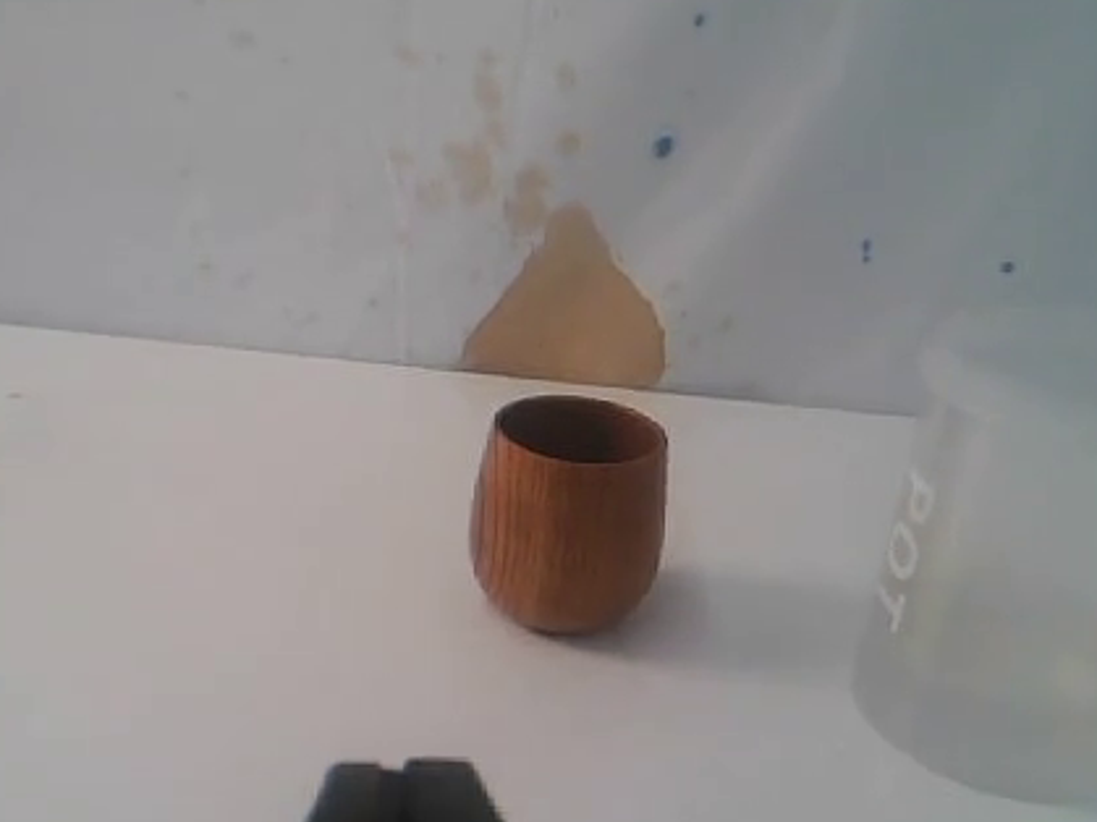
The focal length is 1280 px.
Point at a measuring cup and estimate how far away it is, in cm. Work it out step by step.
Position in the image: (1053, 514)
Opposite edges: (1036, 310), (1036, 799)
Size in the image = 799 − 310 = 489 px
Actual size ≈ 16.2 cm
Distance = focal length × actual size / size in the image = 1280 × 16.2 / 489 = 42.4 cm
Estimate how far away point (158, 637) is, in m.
0.466
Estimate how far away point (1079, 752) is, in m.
0.430
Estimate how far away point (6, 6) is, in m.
0.631
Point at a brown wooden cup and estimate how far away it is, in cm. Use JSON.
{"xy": [572, 488], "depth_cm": 46.2}
